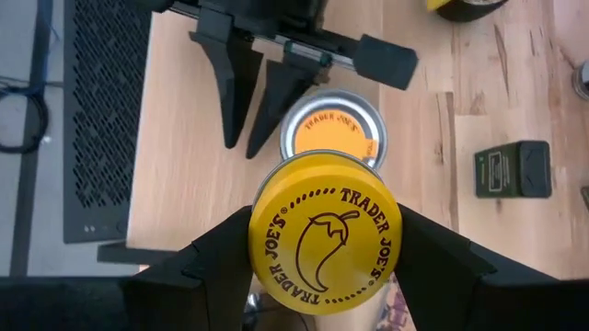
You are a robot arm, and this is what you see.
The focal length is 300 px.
**Question:** Tell me the distance from the viewpoint to the surface at (283, 285). Measure in m. Just the number.
**Answer:** 0.087

**Question:** From where the camera stands, is the surface at (94, 16) or the surface at (48, 246) closer?
**Answer:** surface at (94, 16)

**Question:** how far away is the surface at (239, 38) from the camera in this shot
Measure in m. Just the number.
**Answer:** 0.191

**Question:** Which object lies further away from the lens, the surface at (573, 157) or the surface at (270, 255)?
**Answer:** surface at (573, 157)

**Question:** How far is the surface at (283, 285) away from the surface at (96, 145) (m)? Just the number.
**Answer:** 0.639

**Question:** How far away from the viewer does the surface at (96, 145) sit (m)? Just the number.
**Answer:** 0.584

**Question:** Find the distance between the surface at (94, 16) and the surface at (239, 38). Measure in m. Just the number.
**Answer:** 0.614

**Question:** What's the length of the vector from the surface at (270, 255) to the surface at (48, 246) (m)? Just the number.
**Answer:** 1.452

